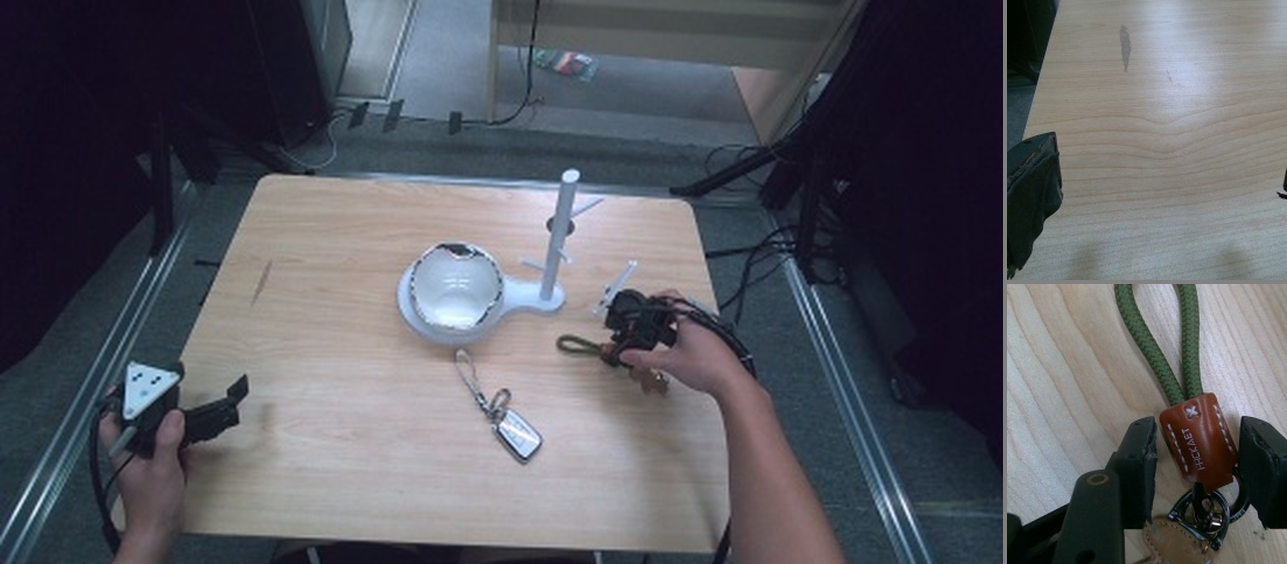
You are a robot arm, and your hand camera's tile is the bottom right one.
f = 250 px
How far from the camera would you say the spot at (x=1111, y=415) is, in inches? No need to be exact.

4 in.

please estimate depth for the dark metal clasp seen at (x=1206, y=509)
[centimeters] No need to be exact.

11 cm.

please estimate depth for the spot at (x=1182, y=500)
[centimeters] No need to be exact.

11 cm.

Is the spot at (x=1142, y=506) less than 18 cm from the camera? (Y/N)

Y.

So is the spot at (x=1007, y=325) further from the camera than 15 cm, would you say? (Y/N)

N.

